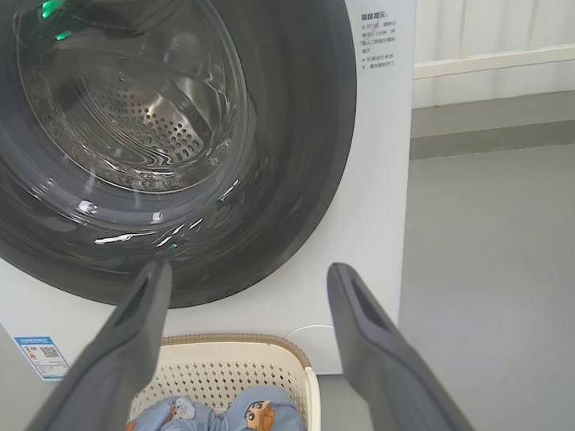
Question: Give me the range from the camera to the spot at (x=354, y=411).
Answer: approx. 58.3 cm

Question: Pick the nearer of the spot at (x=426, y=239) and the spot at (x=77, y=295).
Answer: the spot at (x=77, y=295)

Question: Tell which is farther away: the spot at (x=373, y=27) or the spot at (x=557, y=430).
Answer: the spot at (x=557, y=430)

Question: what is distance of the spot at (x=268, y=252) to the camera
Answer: approx. 42.7 cm

